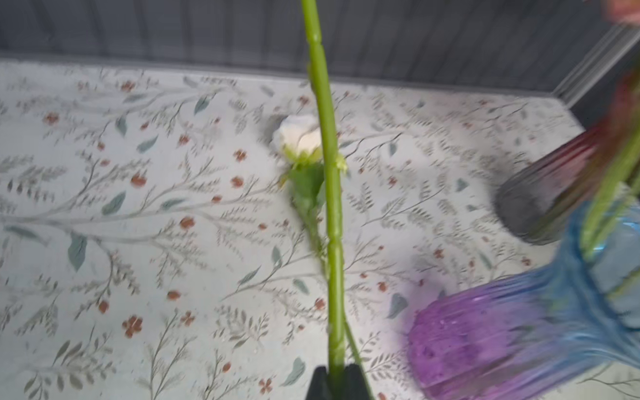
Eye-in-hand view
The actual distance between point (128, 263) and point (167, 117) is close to 190 millimeters.
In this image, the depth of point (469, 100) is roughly 621 millimeters.
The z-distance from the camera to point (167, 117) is 434 millimeters.
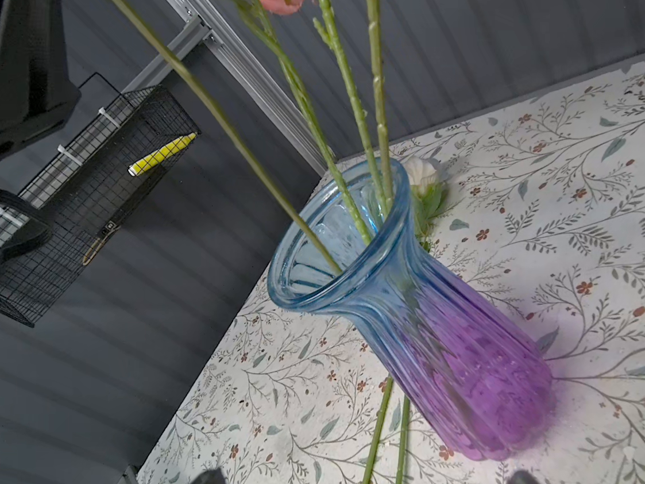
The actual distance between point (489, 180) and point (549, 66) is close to 202 millimeters.
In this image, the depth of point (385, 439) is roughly 369 millimeters.
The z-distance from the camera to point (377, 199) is 235 millimeters.
